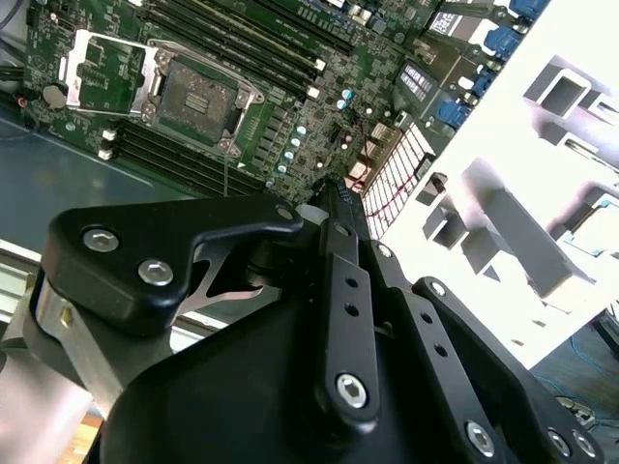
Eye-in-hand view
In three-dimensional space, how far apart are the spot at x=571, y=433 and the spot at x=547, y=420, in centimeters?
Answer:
~0.6 cm
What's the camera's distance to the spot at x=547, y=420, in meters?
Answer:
~0.082 m
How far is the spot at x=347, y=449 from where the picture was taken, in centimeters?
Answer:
~6.2 cm
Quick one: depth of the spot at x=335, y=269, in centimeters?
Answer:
~9.8 cm
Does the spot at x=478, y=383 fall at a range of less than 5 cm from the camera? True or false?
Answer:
False
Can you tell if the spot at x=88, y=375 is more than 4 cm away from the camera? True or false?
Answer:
True
